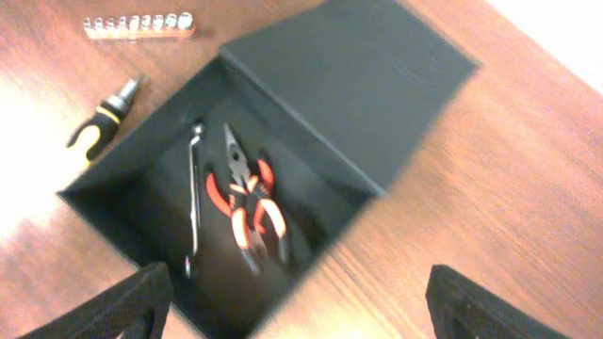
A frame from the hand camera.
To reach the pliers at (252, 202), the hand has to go left.
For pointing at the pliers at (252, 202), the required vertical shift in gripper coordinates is down.
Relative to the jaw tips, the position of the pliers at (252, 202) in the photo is higher.
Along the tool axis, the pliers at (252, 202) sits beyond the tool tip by 20.0cm.
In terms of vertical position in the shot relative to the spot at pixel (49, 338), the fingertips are further up.
